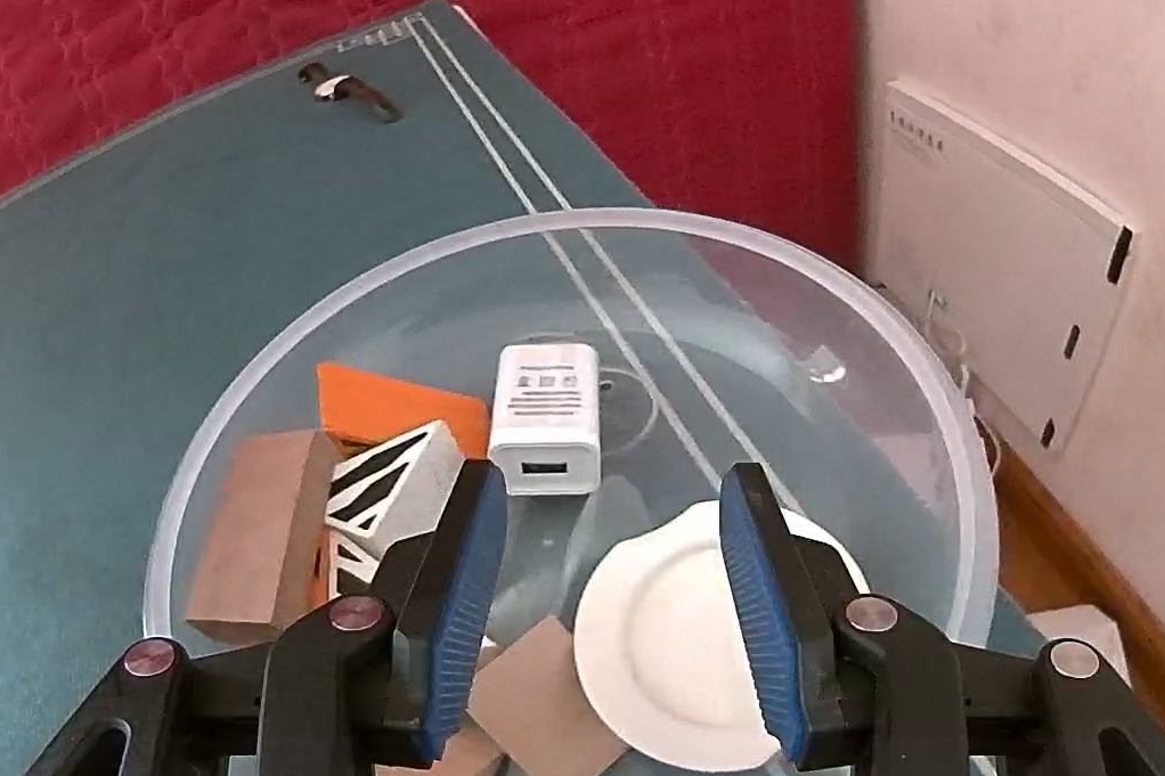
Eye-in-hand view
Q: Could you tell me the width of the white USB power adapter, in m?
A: 0.029 m.
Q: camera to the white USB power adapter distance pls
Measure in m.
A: 0.193 m.
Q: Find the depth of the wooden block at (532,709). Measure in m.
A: 0.137 m.
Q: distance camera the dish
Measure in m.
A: 0.143 m.
